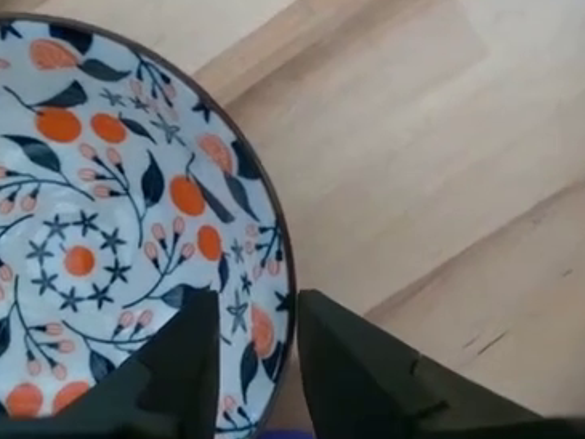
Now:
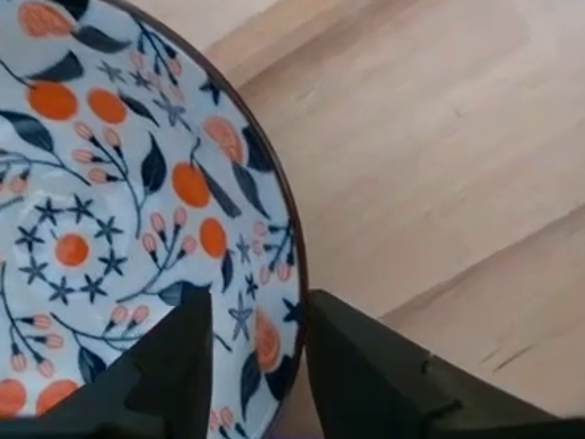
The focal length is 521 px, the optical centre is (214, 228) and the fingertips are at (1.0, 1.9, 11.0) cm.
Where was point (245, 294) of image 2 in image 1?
[241, 291]
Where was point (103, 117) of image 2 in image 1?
[105, 138]
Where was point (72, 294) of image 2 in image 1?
[81, 302]
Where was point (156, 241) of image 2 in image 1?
[157, 249]
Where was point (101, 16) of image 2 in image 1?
[104, 50]
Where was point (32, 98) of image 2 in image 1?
[40, 123]
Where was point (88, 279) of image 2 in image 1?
[96, 288]
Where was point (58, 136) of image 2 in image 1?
[64, 157]
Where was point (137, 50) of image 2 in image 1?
[135, 78]
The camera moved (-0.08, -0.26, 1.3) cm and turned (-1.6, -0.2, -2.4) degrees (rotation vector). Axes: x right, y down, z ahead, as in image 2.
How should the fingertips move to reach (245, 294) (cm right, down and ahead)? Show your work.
Match in image 1: (241, 291)
Lens distortion: small
Corrected for the turn = (241, 291) rotated by (1.6, 0.2, 2.4) degrees = (240, 277)
Disparity in y = 277 − 294 = -17 px
Pixels from centre = 277 − 228 = 49 px
Depth = (focal length × move down − pixels from centre × move ahead) ÷ disparity = (521 × (-0.26) − 49 × 1.3) ÷ (-17) = (-135.46 − 63.7) ÷ (-17) = -199.16 ÷ (-17) = 11.7 cm
Right of the camera = (x − centre x) × depth ÷ focal length = (245 − 214) × 11.7 ÷ 521 = 0.7 cm
Down from the camera = (y − centre y) × depth ÷ focal length = (294 − 228) × 11.7 ÷ 521 = 1.5 cm
Offset = (right, down, depth) − fingertips = (0.7, 1.5, 11.7) − (1.0, 1.9, 11.0) = (-0.3, -0.4, 0.7) cm
Between the fingers? maybe
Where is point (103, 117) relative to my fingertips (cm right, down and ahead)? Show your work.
Match in image 1: (105, 138)
Lens distortion: small
Corrected for the turn = (105, 138) rotated by (1.6, 0.2, 2.4) degrees = (111, 119)
Disparity in x = 111 − 103 = 8 px, too small to triangulate
Estimated depth ≈ 12.4 cm
Right of the camera = (x − centre x) × depth ÷ focal length = (103 − 214) × 12.4 ÷ 521 = -2.6 cm
Down from the camera = (y − centre y) × depth ÷ focal length = (117 − 228) × 12.4 ÷ 521 = -2.6 cm
Offset = (right, down, depth) − fingertips = (-2.6, -2.6, 12.4) − (1.0, 1.9, 11.0) = (-3.6, -4.5, 1.4) cm
Between the fingers? no
